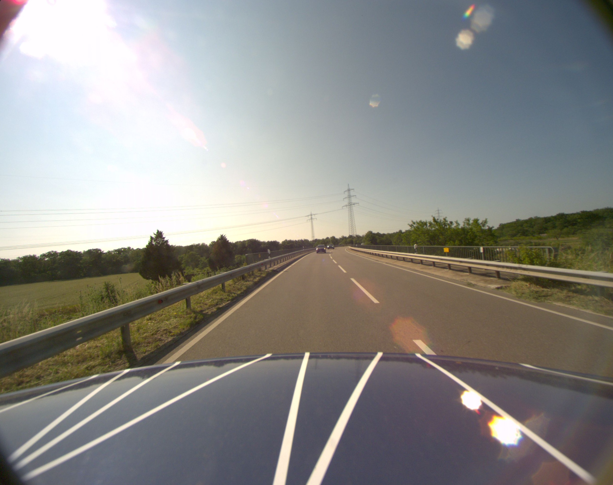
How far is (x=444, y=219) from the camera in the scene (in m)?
25.6

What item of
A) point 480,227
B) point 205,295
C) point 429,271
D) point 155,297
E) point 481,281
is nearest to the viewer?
point 205,295

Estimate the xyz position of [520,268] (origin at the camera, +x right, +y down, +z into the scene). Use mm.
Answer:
(6547, 722, 6636)

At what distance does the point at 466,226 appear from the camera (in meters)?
27.0

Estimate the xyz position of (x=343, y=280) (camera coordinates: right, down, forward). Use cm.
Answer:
(157, 158, 957)

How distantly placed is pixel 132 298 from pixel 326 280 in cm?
696

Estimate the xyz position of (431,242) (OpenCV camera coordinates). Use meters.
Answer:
(16.90, -0.30, 29.40)

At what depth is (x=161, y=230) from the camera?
53.2 meters

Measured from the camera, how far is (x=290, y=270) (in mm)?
13747

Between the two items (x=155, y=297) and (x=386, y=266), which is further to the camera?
(x=386, y=266)

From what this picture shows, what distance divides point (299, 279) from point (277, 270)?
3708 millimetres

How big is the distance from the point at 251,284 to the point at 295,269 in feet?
17.5

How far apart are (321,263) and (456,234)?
56.9 ft

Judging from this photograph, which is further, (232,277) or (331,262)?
(331,262)

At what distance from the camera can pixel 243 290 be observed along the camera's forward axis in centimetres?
785

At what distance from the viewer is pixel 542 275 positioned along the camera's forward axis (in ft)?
17.9

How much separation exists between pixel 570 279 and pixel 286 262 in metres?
16.5

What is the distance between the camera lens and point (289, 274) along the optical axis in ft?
39.5

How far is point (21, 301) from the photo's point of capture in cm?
4853

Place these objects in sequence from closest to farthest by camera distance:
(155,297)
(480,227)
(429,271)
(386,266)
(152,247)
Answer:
(155,297), (429,271), (386,266), (480,227), (152,247)

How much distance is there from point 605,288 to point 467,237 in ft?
77.8

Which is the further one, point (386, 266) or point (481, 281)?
point (386, 266)

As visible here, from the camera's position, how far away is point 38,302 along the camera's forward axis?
149 feet
